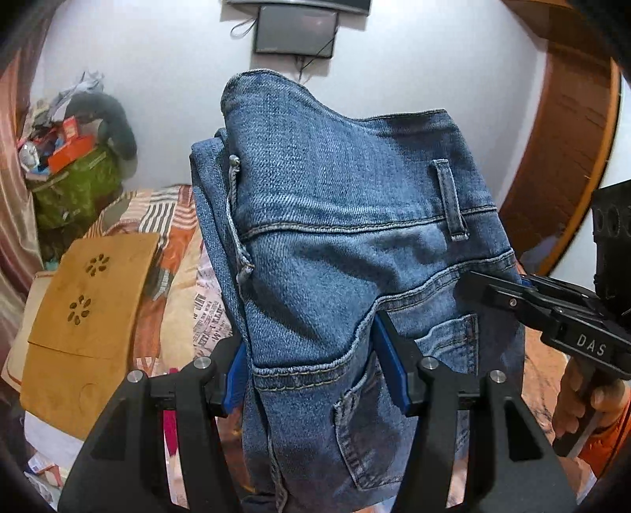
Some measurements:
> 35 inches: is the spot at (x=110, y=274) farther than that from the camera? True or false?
False.
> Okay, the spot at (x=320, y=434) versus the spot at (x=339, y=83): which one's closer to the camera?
The spot at (x=320, y=434).
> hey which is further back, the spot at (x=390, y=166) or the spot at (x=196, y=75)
The spot at (x=196, y=75).
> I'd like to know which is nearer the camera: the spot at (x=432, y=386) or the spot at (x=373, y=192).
The spot at (x=432, y=386).
